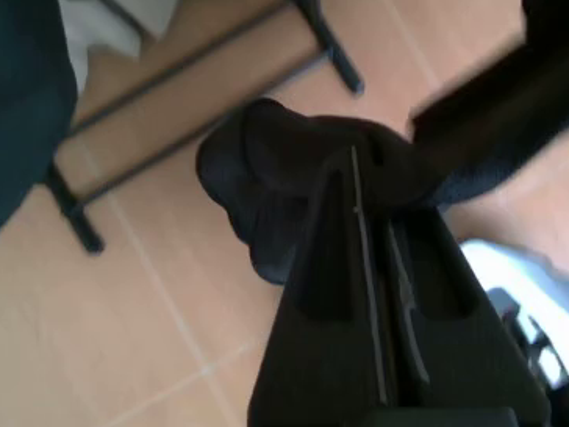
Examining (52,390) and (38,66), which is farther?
(52,390)

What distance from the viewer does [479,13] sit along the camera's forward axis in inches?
47.85

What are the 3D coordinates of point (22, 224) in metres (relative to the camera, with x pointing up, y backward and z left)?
(-0.026, -1.323, 0.647)

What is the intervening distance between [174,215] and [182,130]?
209mm

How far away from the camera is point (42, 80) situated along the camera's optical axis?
0.542 meters

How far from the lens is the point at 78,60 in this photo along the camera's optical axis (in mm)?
1231

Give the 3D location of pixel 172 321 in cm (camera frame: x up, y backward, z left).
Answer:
(-26.2, -128.8, 27.1)

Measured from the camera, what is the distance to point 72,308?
4.299 feet

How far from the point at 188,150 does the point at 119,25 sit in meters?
0.325

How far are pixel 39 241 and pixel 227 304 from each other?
0.492 m

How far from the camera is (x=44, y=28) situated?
1.735ft

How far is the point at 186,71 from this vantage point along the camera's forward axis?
4.195 ft

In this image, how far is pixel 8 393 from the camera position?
1.324 metres

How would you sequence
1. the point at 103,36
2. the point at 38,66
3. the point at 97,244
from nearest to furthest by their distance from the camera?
the point at 38,66, the point at 103,36, the point at 97,244

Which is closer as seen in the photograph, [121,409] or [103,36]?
[103,36]

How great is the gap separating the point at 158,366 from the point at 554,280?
0.926 m

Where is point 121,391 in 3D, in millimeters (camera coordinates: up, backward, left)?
(-434, -1300, 396)

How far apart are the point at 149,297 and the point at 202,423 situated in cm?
33.0

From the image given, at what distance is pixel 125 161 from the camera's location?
1.296 m

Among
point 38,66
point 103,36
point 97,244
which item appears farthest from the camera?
point 97,244

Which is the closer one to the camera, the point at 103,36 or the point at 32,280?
the point at 103,36

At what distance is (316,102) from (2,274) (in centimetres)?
88.7

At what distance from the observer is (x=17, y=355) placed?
132.3 cm
